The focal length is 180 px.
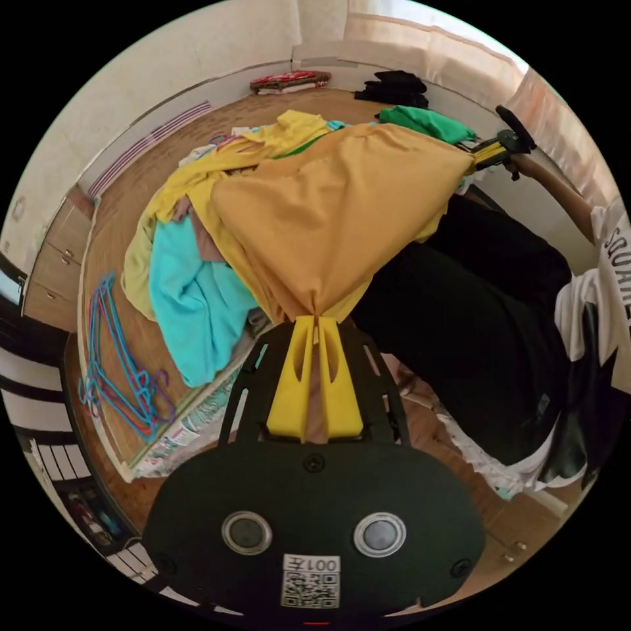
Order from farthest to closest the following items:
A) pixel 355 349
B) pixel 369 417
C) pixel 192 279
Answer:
1. pixel 192 279
2. pixel 355 349
3. pixel 369 417

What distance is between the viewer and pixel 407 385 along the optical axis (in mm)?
529

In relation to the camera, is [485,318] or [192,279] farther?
[192,279]

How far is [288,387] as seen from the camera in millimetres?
76

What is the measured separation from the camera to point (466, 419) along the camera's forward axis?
199 mm

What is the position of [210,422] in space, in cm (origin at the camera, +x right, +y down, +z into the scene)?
(-18.6, 17.4, 25.4)

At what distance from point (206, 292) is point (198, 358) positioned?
0.295ft

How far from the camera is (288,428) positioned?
6.1 centimetres

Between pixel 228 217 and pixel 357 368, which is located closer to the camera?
pixel 357 368

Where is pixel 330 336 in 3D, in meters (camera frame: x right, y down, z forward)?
(0.006, 0.009, 0.105)

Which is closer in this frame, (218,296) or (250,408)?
(250,408)

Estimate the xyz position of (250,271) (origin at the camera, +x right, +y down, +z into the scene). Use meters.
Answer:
(-0.081, -0.057, 0.203)

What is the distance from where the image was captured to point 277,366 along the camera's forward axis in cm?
8.5

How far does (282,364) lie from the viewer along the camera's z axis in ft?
0.282

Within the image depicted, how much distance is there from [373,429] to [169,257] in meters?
0.372

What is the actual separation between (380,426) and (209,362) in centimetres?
22.7

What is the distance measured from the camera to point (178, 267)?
0.796 feet

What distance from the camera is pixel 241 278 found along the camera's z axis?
203 mm

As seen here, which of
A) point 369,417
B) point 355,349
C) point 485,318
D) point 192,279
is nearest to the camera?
point 369,417

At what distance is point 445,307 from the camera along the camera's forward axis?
19.8cm

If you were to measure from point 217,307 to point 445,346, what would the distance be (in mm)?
295

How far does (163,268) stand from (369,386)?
1.138 ft
